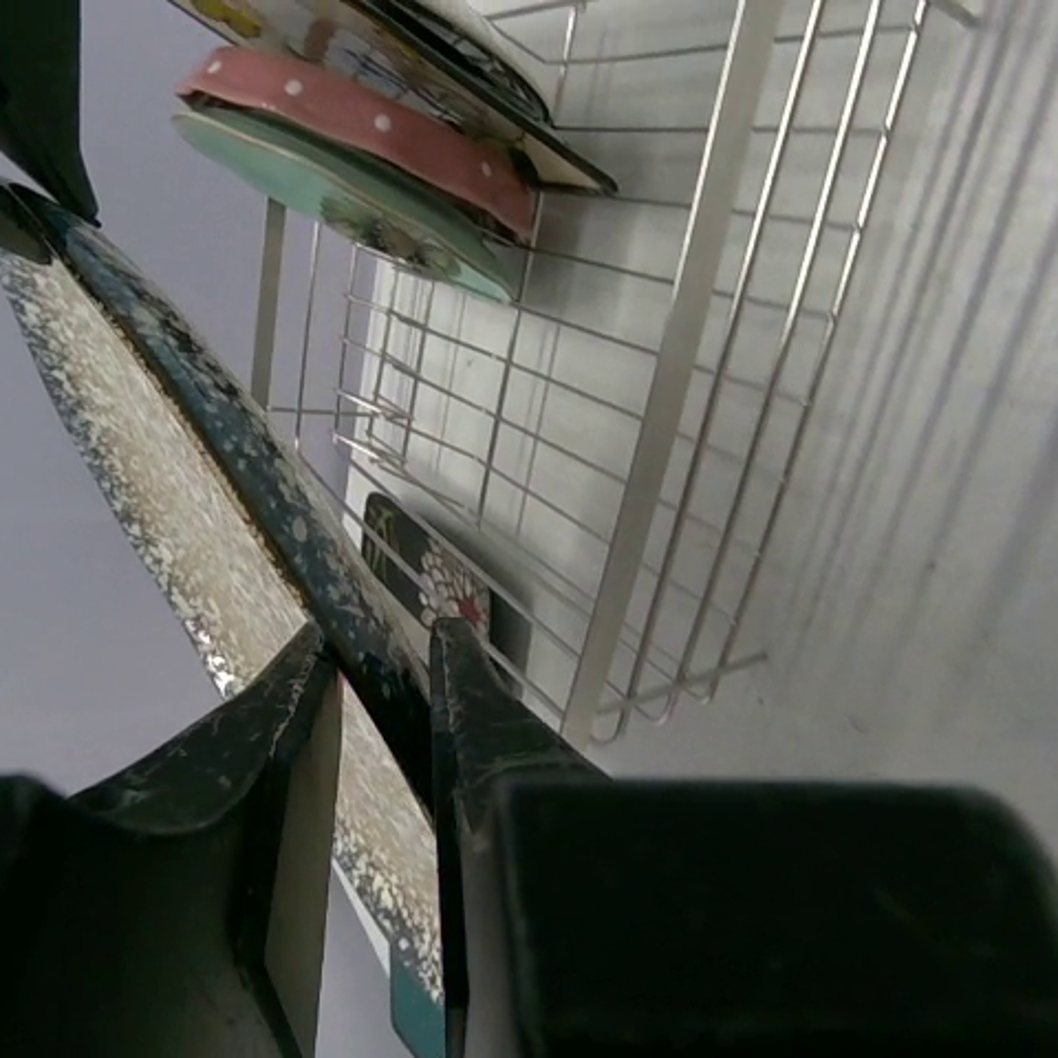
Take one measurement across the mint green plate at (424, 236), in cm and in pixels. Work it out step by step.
True size: about 17.3 cm
Edge pixels: (190, 110), (513, 277)
Apparent size = sqrt((513 - 190)^2 + (277 - 110)^2) = 364 px
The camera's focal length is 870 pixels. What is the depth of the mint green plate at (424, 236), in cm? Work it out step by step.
Depth = focal length * true size / apparent size = 870 * 17.3 / 364 = 41.3 cm
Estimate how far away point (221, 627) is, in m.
0.240
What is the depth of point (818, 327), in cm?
32.8
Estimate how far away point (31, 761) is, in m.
0.734
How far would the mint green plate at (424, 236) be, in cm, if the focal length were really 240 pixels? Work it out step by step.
Depth = focal length * true size / apparent size = 240 * 17.3 / 364 = 11.4 cm
